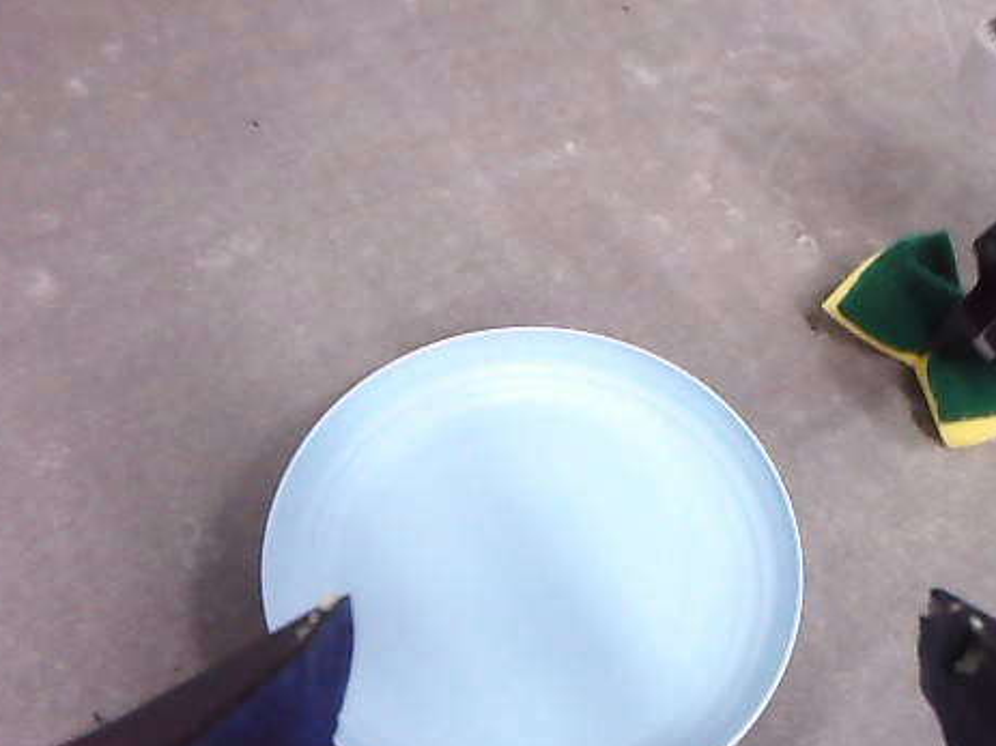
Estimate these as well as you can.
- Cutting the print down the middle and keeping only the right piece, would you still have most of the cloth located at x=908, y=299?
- Yes.
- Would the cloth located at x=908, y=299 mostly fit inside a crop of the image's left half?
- No.
